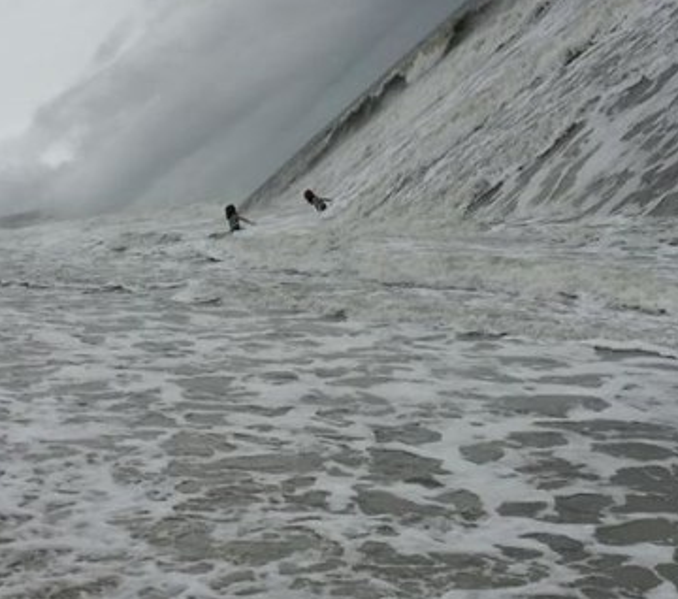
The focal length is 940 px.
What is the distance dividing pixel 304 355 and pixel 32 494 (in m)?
5.00

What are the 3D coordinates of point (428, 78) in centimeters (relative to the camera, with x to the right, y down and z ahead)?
(424, -1050, 4406)

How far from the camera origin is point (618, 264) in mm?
15209

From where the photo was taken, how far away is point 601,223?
19.9 metres

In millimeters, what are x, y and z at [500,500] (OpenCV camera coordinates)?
(973, 1212, 5783)

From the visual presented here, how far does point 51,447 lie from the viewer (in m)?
6.82

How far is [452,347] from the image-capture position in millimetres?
10608

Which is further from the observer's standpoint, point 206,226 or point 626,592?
point 206,226

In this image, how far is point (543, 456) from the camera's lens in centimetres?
669

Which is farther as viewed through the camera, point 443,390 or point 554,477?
point 443,390

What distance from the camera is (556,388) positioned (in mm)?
8555

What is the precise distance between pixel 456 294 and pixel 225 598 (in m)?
10.5

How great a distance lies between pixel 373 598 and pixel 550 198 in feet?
65.9

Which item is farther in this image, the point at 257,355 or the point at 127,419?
the point at 257,355

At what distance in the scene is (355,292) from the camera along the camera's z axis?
1545cm

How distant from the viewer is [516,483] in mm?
6104

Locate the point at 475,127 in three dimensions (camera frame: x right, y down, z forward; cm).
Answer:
(467, -591, 3195)

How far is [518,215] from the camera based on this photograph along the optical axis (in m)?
23.4

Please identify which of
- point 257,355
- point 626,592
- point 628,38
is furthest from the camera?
point 628,38

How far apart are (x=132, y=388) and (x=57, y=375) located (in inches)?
41.5

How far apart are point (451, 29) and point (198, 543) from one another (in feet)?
148

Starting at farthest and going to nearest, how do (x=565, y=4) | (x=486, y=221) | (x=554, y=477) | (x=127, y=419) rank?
(x=565, y=4) > (x=486, y=221) > (x=127, y=419) > (x=554, y=477)

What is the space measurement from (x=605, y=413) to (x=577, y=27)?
90.8ft
